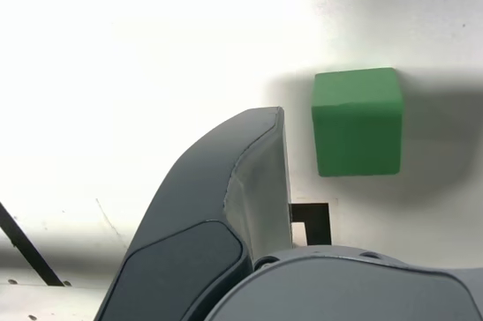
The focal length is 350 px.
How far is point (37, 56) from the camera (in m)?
0.204
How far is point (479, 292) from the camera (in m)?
0.053
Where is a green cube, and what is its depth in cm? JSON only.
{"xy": [358, 122], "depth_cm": 15.0}
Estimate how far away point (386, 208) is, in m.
0.229
